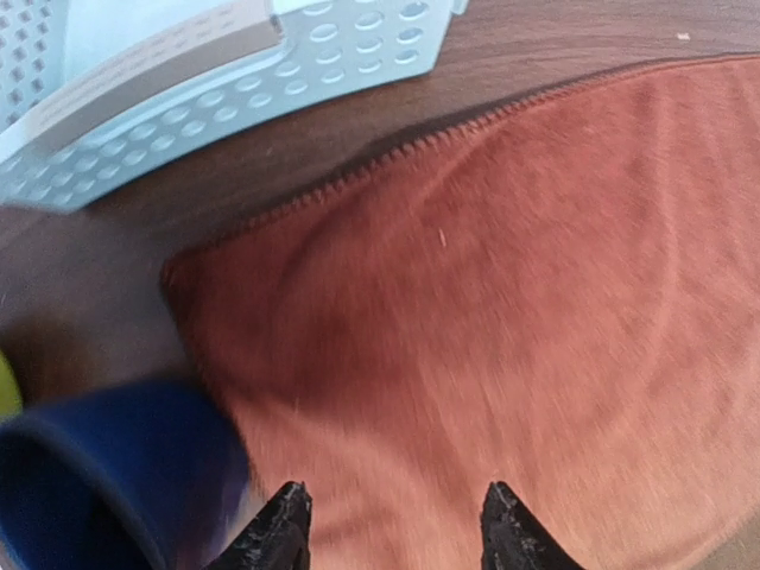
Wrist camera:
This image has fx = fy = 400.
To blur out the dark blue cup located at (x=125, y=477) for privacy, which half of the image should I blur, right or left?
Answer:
left
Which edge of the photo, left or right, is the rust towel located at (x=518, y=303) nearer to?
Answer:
right
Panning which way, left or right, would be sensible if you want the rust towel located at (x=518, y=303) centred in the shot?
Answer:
right
